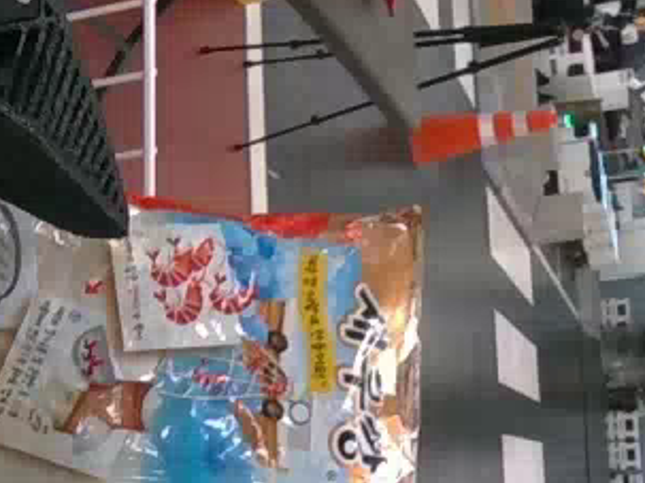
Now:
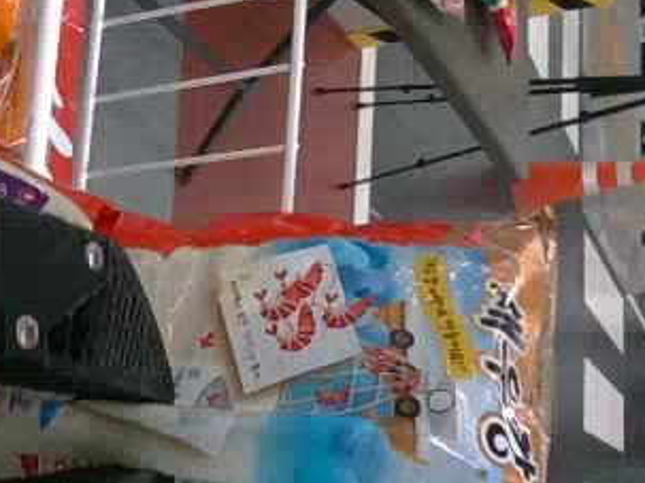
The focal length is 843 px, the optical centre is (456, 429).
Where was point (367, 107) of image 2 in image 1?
[255, 65]
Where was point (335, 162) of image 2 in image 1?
[227, 123]
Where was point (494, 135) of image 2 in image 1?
[385, 91]
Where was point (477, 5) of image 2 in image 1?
out of view
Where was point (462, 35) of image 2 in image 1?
out of view
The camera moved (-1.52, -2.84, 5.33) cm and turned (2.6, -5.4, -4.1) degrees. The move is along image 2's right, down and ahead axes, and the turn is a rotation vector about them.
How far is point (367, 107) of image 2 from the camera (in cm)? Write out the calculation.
In image 1: (255, 65)
Lens distortion: small
Corrected for the turn = (255, 65) rotated by (-2.6, 5.4, 4.1) degrees = (364, 105)
Parallax in x = 364 - 367 = -3 px, too small to triangulate
Depth ~ 268.3 cm
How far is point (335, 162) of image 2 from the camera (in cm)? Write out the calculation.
In image 1: (227, 123)
Lens distortion: small
Corrected for the turn = (227, 123) rotated by (-2.6, 5.4, 4.1) degrees = (333, 159)
Parallax in y = 159 - 162 = -3 px, too small to triangulate
Depth ~ 254.4 cm
